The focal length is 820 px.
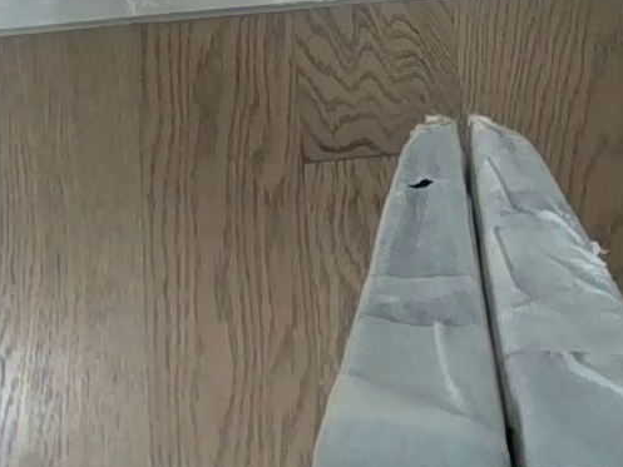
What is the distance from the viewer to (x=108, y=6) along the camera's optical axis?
2.245 ft

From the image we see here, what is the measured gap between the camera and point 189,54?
2.199 feet

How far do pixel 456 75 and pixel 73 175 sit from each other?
1.035ft

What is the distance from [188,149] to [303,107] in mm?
97

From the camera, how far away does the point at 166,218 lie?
0.65 m

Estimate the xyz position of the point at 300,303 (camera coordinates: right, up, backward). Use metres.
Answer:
(-0.007, -0.053, -0.633)

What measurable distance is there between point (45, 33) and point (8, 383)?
11.08 inches

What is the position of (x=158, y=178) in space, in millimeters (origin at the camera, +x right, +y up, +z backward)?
(-119, 44, -659)

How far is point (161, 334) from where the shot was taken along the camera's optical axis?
2.108 feet

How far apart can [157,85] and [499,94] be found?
0.904ft

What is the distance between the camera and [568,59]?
0.63m

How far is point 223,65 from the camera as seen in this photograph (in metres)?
0.67

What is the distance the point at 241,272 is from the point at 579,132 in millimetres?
287

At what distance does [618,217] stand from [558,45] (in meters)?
0.15

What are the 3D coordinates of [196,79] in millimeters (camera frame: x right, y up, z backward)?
(-92, 125, -667)

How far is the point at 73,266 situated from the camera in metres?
0.66

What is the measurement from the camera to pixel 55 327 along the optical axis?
2.142ft

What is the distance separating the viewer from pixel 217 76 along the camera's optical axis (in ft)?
2.18
